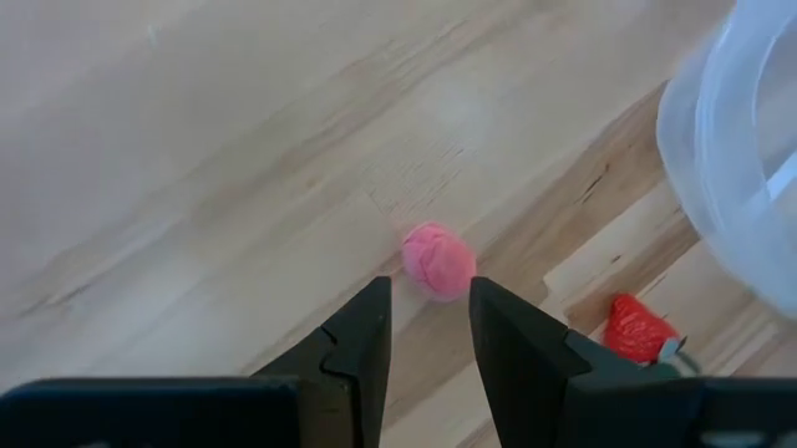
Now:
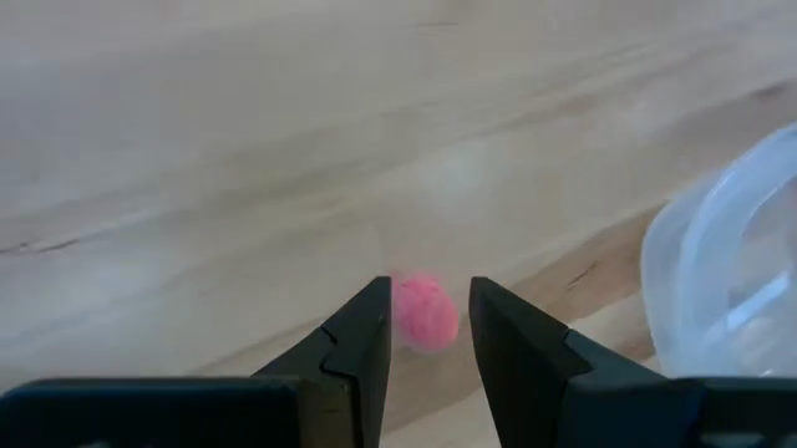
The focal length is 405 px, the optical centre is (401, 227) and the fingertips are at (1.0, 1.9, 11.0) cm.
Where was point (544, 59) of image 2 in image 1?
out of view
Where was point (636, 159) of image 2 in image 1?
[625, 42]
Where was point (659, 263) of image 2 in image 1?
[678, 146]
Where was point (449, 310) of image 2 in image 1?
[463, 252]
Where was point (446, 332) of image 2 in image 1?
[463, 274]
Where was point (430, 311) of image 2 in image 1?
[443, 260]
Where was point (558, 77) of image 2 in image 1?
out of view
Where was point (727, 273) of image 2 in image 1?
[757, 136]
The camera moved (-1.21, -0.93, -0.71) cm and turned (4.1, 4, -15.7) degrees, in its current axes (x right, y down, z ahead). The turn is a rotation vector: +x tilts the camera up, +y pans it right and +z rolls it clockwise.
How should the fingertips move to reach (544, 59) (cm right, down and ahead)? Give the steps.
In image 1: out of view, so can't triangulate
Estimated depth ≈ 19.8 cm
Right of the camera = (x - centre x) · depth / focal length = (544 - 401) · 19.8 / 405 = 7.0 cm
Down from the camera = (y - centre y) · depth / focal length = (59 - 227) · 19.8 / 405 = -8.2 cm
Offset = (right, down, depth) - fingertips = (7.0, -8.2, 19.8) - (1.0, 1.9, 11.0) = (6.0, -10.1, 8.8) cm
Would the fingertips close on that exact spot? no
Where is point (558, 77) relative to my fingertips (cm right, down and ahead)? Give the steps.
In image 1: out of view, so can't triangulate
Estimated depth ≈ 20.1 cm
Right of the camera = (x - centre x) · depth / focal length = (558 - 401) · 20.1 / 405 = 7.8 cm
Down from the camera = (y - centre y) · depth / focal length = (77 - 227) · 20.1 / 405 = -7.4 cm
Offset = (right, down, depth) - fingertips = (7.8, -7.4, 20.1) - (1.0, 1.9, 11.0) = (6.8, -9.3, 9.1) cm
Would the fingertips close on that exact spot? no
